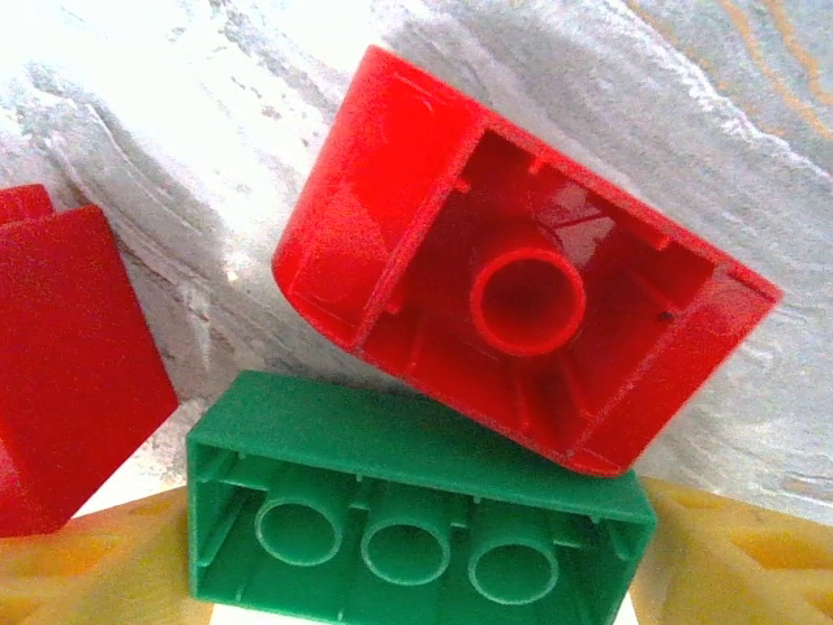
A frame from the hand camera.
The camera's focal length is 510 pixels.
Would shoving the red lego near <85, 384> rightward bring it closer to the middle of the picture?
yes

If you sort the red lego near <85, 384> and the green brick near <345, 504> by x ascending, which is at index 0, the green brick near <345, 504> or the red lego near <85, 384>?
the red lego

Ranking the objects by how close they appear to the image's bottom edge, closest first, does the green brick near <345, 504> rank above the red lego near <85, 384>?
yes

